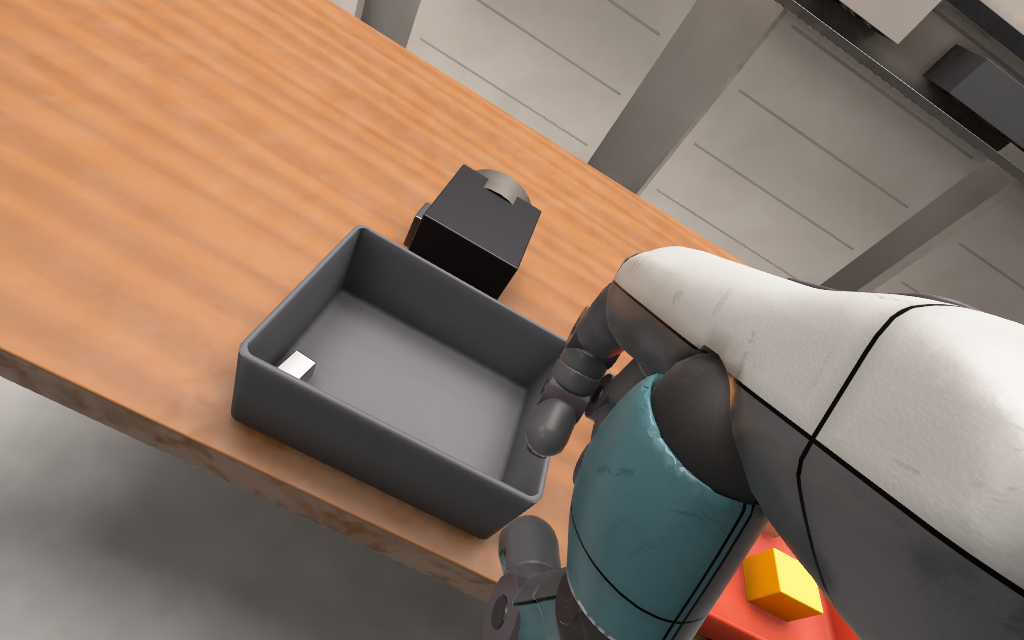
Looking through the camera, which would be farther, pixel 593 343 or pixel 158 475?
pixel 158 475

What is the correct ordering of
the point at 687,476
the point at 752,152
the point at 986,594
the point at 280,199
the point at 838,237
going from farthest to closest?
the point at 838,237, the point at 752,152, the point at 280,199, the point at 687,476, the point at 986,594

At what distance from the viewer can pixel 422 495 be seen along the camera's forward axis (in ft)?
1.26

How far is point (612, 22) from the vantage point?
2069 millimetres

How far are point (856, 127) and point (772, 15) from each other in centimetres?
65.9

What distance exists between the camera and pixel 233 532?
101.3 centimetres

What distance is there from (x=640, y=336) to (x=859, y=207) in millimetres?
2777

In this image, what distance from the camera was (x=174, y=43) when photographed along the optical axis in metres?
0.64

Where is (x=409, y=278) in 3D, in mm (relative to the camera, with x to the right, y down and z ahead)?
(-102, -41, 476)

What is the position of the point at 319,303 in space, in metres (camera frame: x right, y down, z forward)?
(-0.181, -0.016, 0.453)

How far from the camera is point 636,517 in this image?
94mm

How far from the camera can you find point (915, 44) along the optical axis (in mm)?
1878

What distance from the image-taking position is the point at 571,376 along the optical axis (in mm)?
209

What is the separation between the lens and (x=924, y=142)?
6.813ft

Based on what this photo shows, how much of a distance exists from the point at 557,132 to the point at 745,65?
86.4cm

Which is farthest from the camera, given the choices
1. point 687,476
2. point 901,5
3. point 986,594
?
point 901,5

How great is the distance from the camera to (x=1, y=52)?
0.50 meters

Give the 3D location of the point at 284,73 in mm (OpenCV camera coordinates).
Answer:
(-338, -366, 714)

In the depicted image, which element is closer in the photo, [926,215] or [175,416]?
[175,416]

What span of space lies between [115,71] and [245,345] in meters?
0.48

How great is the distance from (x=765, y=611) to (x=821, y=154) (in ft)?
7.58

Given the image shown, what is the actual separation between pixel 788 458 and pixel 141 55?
2.642 feet

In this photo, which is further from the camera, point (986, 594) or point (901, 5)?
point (901, 5)
